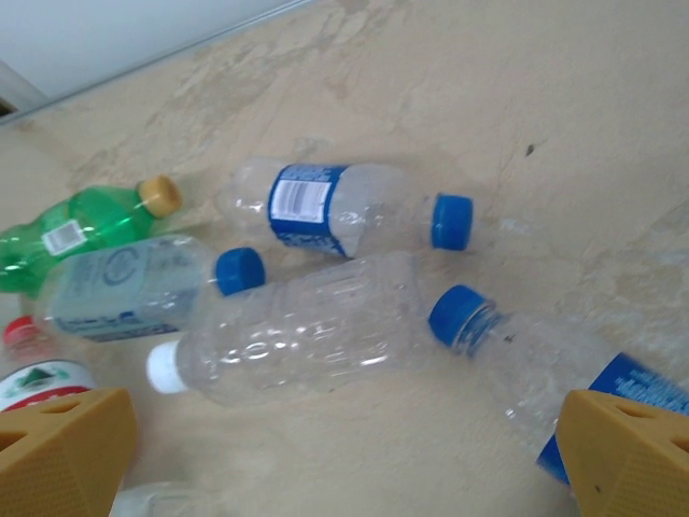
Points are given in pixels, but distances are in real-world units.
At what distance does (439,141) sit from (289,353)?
0.18 meters

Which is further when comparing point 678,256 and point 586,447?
point 678,256

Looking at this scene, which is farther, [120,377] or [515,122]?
[120,377]

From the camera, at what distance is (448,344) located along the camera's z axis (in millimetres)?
199

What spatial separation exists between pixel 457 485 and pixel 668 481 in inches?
6.16

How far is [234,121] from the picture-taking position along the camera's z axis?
391 mm

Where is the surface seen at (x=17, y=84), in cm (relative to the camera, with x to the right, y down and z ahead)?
(-49.4, -26.1, 64.1)

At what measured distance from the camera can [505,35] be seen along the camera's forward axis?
31.7cm

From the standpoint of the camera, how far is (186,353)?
0.23m

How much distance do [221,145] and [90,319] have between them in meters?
0.18

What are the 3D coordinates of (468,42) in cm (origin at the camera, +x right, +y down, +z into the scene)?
(9.8, -16.5, 32.6)

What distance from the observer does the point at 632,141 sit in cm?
24.4

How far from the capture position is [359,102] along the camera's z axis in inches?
13.43

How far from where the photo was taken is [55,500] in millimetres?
71

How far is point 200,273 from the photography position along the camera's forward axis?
0.27 metres

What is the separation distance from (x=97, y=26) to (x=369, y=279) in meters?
0.58

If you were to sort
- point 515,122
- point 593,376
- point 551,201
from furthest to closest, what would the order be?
point 515,122 → point 551,201 → point 593,376
